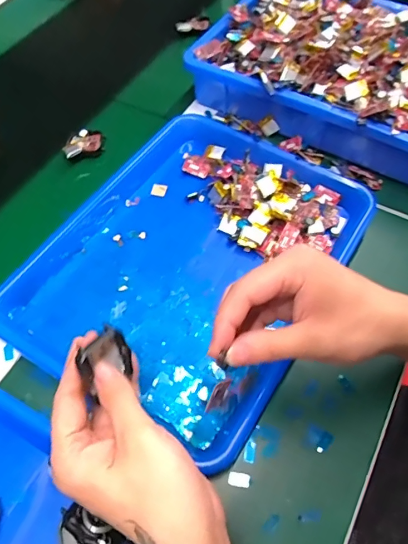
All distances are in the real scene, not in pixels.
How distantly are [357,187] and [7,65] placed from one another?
0.71 metres

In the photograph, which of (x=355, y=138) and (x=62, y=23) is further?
(x=62, y=23)

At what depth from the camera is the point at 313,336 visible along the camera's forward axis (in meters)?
0.26

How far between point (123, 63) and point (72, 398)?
774 mm

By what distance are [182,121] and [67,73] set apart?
0.45 meters

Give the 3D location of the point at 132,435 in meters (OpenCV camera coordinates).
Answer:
(-0.039, 0.090, 0.232)

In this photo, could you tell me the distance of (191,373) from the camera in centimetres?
36.6

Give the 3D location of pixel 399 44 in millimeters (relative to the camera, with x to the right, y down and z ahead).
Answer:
(214, -248, 495)

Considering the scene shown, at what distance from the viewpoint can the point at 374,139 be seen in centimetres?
46.3

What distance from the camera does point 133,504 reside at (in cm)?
21.8

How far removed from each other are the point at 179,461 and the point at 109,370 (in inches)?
2.78

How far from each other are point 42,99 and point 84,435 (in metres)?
0.80

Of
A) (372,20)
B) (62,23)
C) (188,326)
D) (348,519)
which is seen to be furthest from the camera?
(62,23)

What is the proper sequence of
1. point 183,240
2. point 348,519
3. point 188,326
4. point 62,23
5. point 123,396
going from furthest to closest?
1. point 62,23
2. point 183,240
3. point 188,326
4. point 348,519
5. point 123,396

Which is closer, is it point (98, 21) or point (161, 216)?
point (161, 216)

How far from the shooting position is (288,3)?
57.6cm

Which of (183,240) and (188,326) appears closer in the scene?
(188,326)

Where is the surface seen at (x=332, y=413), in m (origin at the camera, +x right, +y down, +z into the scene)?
(0.106, 0.119, 0.357)

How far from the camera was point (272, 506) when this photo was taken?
319mm

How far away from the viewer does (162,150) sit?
0.50 meters

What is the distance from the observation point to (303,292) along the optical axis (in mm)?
265

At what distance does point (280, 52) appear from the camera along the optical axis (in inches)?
19.50

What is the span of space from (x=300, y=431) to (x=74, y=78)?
0.77 m
